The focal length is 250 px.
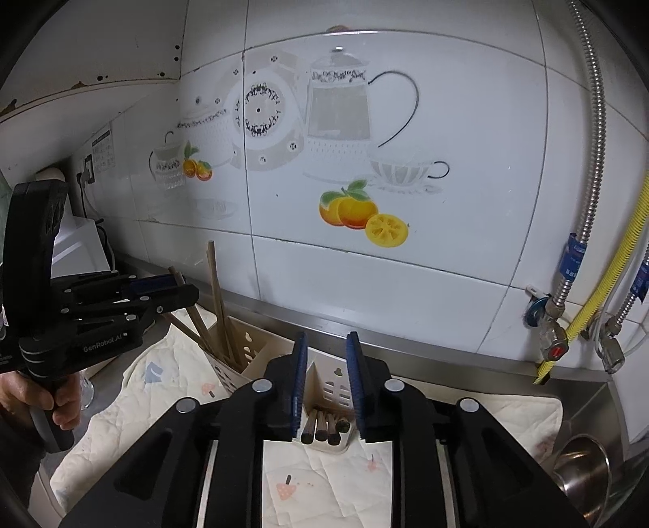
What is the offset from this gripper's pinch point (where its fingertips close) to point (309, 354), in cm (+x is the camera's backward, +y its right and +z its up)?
(-13.9, -1.7, -5.1)

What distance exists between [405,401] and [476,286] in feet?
0.74

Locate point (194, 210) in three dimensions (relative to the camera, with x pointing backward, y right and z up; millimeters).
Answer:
(-345, -203, 102)

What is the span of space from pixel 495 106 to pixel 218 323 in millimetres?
385

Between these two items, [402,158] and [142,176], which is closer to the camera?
[402,158]

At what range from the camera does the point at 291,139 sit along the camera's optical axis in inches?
9.44

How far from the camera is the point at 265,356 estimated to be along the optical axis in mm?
289

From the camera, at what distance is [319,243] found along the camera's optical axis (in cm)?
29.4

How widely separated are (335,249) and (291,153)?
12.1 centimetres

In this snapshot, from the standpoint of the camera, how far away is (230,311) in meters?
0.38

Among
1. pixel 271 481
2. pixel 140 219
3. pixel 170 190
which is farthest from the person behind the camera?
pixel 140 219

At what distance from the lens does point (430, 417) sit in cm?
6.4

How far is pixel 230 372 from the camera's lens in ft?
0.80

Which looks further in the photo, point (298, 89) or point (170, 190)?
point (170, 190)

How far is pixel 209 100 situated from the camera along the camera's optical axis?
241 millimetres

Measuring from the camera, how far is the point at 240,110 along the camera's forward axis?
238mm

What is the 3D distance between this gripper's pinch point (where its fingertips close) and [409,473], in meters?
0.09

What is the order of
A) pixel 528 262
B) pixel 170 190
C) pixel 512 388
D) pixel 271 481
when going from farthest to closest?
pixel 170 190, pixel 512 388, pixel 271 481, pixel 528 262

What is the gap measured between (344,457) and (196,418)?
0.969ft

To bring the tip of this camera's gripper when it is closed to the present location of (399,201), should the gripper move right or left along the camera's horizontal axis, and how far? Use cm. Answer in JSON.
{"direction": "right", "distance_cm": 7.5}

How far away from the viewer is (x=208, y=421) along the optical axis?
0.210ft

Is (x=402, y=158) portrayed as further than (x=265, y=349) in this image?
No

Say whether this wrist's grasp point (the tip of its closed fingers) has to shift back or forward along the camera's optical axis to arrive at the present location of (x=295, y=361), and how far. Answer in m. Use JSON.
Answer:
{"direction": "back", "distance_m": 0.031}

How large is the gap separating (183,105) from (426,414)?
41.8cm

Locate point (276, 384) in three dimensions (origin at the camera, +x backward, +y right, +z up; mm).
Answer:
(-84, -17, -39)

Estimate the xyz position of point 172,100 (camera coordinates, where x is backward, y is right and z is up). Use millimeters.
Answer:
(-254, -227, 265)

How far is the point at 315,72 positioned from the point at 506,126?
19.3 centimetres
